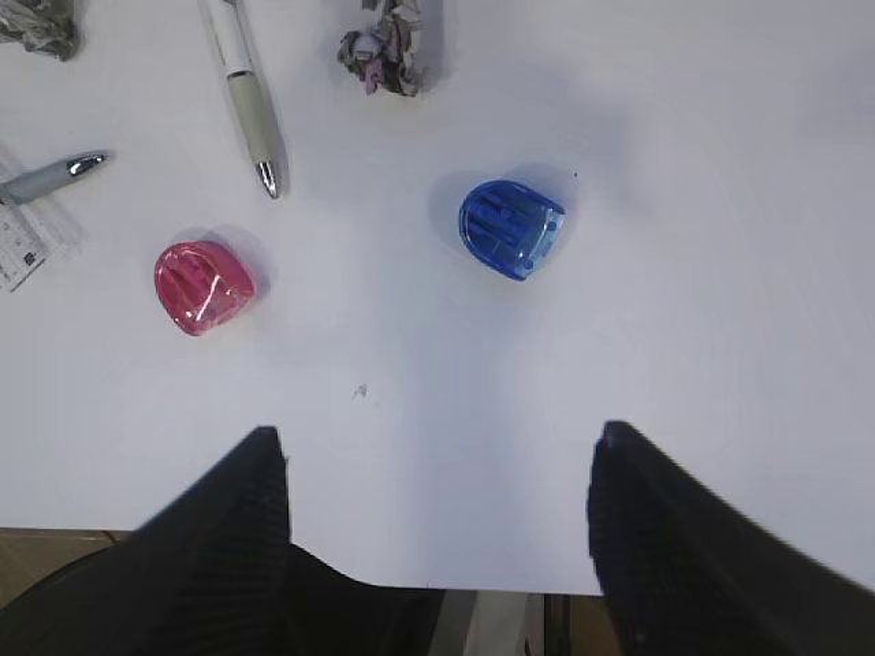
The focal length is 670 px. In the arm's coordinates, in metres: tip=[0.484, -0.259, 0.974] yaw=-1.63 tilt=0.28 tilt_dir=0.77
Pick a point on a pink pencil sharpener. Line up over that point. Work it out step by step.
Pink pencil sharpener: pixel (205, 286)
Where the gripper would land: (507, 272)
Offset right in the picture ≈ -0.135 m
Offset up in the picture ≈ -0.012 m
Picture right, in the arm's axes = (cos(yaw), sin(yaw)) = (cos(-1.63), sin(-1.63)) = (-0.059, -0.998)
Picture up, in the arm's axes = (-sin(yaw), cos(yaw)) = (0.998, -0.059)
Move = offset right · picture right + offset up · picture up = -0.135 · (-0.059, -0.998) + (-0.012) · (0.998, -0.059) = (-0.004, 0.135) m
Goal = tip + move = (0.484, -0.259) + (-0.004, 0.135) = (0.480, -0.124) m
Distance to move = √((-0.004)² + 0.135²) = 0.135 m
Lined up before the move (within 0.02 m)? 0.135 ≥ 0.02, so no
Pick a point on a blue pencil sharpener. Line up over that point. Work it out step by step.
Blue pencil sharpener: pixel (509, 224)
Where the gripper would land: (507, 272)
Offset right in the picture ≈ 0.000 m
Offset up in the picture ≈ 0.019 m
Picture right, in the arm's axes = (cos(yaw), sin(yaw)) = (cos(-1.63), sin(-1.63)) = (-0.059, -0.998)
Picture up, in the arm's axes = (-sin(yaw), cos(yaw)) = (0.998, -0.059)
Move = offset right · picture right + offset up · picture up = 0.000 · (-0.059, -0.998) + 0.019 · (0.998, -0.059) = (0.019, -0.001) m
Goal = tip + move = (0.484, -0.259) + (0.019, -0.001) = (0.503, -0.260) m
Distance to move = √(0.019² + (-0.001)²) = 0.019 m
Lined up before the move (within 0.02 m)? 0.019 < 0.02, so yes
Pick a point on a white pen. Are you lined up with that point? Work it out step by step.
White pen: pixel (248, 96)
Where the gripper would land: (507, 272)
Offset right in the picture ≈ -0.116 m
Offset up in the picture ≈ 0.070 m
Picture right, in the arm's axes = (cos(yaw), sin(yaw)) = (cos(-1.63), sin(-1.63)) = (-0.059, -0.998)
Picture up, in the arm's axes = (-sin(yaw), cos(yaw)) = (0.998, -0.059)
Move = offset right · picture right + offset up · picture up = -0.116 · (-0.059, -0.998) + 0.070 · (0.998, -0.059) = (0.077, 0.112) m
Goal = tip + move = (0.484, -0.259) + (0.077, 0.112) = (0.561, -0.147) m
Distance to move = √(0.077² + 0.112²) = 0.136 m
Lined up (within 0.02 m)? 0.136 ≥ 0.02, so no
